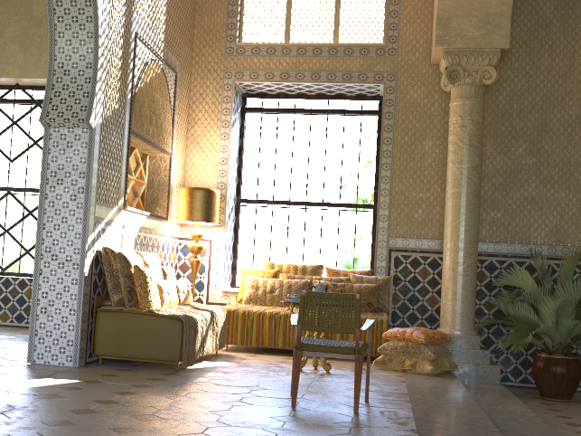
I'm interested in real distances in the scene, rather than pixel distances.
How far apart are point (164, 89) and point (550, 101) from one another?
683 cm

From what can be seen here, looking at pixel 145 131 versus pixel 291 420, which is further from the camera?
pixel 145 131

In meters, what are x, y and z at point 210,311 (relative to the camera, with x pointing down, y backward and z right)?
(1.42, -12.09, -1.22)

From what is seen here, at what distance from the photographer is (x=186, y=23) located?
14855mm

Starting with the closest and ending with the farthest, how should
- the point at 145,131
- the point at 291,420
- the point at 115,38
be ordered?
the point at 291,420
the point at 115,38
the point at 145,131

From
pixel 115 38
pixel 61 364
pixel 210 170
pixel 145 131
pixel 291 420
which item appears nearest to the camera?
pixel 291 420

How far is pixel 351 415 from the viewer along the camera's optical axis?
8.01m

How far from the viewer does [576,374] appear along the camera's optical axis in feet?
41.8

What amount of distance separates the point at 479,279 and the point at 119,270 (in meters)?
6.83

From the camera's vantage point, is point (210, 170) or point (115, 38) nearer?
point (115, 38)

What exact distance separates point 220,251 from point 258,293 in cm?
140

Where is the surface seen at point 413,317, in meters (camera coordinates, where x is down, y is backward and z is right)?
(1.79, -14.59, 2.20)

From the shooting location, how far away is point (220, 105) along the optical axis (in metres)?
15.3

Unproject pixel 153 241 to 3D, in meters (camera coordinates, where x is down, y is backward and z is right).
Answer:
(0.40, -13.34, -2.31)

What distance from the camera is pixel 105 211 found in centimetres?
1091

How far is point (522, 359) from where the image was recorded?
1433 cm

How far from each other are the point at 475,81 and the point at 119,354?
763 centimetres

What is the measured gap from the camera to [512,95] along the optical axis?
48.2ft

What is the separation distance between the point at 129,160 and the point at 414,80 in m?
5.57

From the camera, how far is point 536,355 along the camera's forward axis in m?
14.3

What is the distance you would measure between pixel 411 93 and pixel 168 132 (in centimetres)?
452

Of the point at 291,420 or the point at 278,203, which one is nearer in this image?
the point at 291,420

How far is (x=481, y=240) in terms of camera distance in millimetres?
14559
